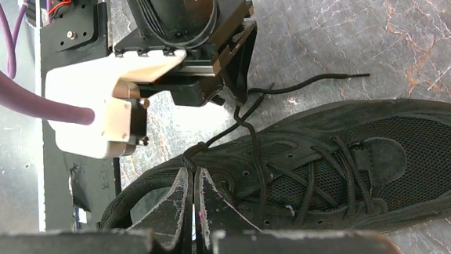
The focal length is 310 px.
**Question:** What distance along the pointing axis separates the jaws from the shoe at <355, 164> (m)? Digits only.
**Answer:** 0.024

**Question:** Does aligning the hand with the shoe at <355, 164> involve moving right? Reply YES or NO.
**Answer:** YES

